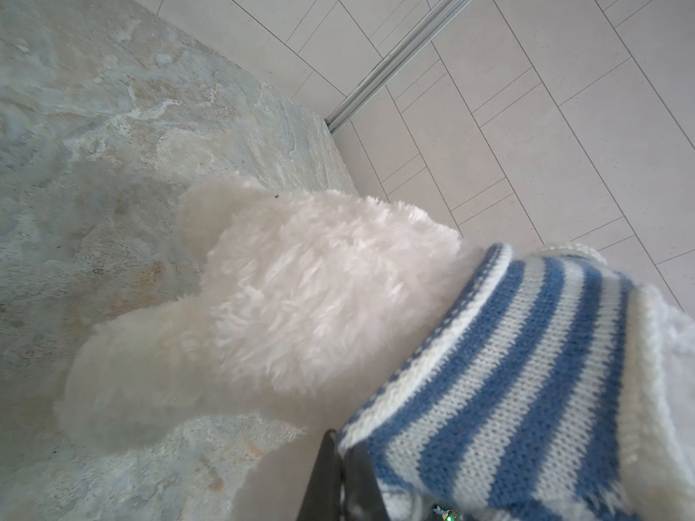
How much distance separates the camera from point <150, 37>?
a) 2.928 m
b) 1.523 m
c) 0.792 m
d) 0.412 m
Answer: d)
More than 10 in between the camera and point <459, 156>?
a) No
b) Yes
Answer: b)
